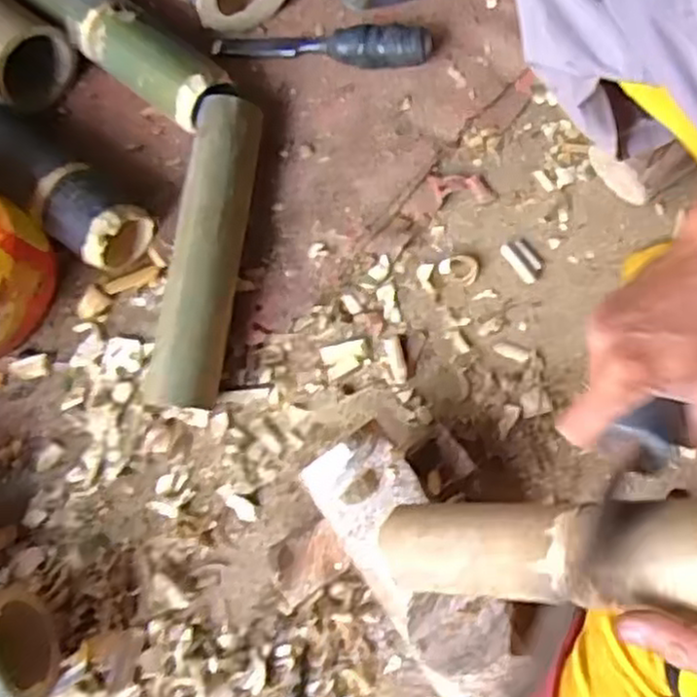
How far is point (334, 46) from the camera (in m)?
0.64
